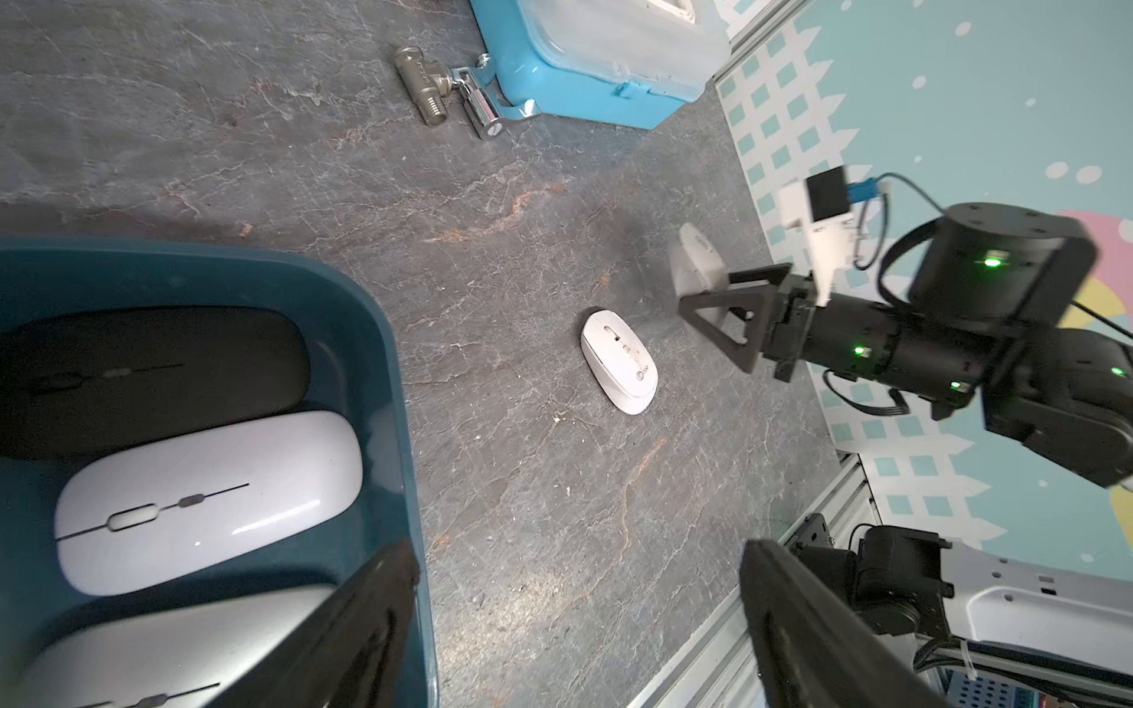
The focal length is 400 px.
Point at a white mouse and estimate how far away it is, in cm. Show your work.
Position in the image: (183, 502)
Edge pixels: (188, 435), (225, 559)
Span in pixels = sqrt((225 - 188)^2 + (559 - 435)^2) = 129 px
Actual span: about 5.6 cm
Distance from the camera = focal length * actual span / span in pixels = 400 * 5.6 / 129 = 17.4 cm
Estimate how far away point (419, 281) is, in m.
0.296
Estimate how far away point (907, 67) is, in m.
0.581
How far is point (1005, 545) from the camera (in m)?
0.562
